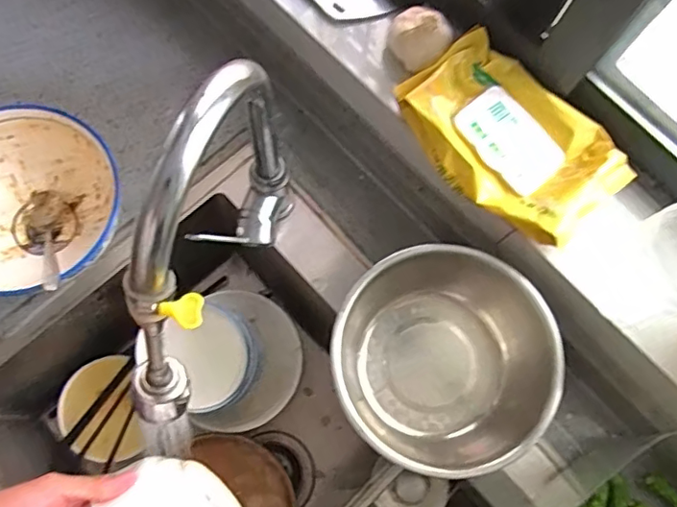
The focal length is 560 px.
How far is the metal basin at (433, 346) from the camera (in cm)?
55.7
